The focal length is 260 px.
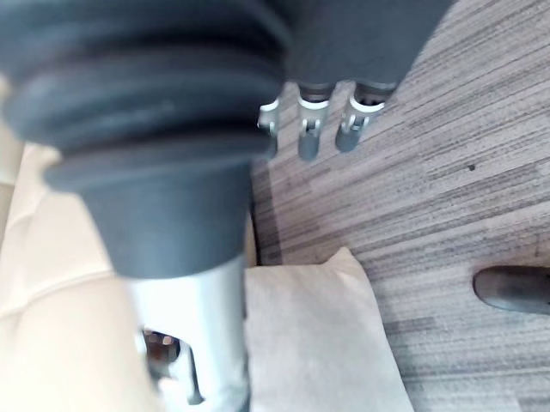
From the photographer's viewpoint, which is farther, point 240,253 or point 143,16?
point 240,253

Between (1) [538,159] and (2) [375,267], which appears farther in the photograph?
(2) [375,267]

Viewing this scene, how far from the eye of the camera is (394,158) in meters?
0.597

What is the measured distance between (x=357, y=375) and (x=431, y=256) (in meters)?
0.280

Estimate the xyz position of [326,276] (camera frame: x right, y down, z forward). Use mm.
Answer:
(101, 105, 446)

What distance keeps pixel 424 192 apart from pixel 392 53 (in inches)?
21.23

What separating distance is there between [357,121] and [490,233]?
1.522ft

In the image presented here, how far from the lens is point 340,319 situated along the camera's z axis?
0.415m

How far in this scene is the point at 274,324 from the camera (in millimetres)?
339

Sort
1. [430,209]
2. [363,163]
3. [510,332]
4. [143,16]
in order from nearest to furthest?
[143,16], [510,332], [430,209], [363,163]

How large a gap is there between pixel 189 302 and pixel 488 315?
0.559m

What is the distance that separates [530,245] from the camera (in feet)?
1.337

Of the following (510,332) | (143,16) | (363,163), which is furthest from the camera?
(363,163)

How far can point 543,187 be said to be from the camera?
0.406 meters

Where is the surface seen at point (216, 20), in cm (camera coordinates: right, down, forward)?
(-0.9, -3.7, 4.8)

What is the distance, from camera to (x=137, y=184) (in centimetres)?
5.3

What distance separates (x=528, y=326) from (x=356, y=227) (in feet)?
1.126

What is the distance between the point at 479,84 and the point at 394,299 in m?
0.458

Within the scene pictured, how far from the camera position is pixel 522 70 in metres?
0.449

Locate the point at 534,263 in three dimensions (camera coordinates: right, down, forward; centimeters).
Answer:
(42.2, 7.6, 40.2)

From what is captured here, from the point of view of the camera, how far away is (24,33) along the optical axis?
41 mm

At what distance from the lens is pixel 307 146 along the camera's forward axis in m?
0.165

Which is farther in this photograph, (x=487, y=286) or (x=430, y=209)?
(x=430, y=209)
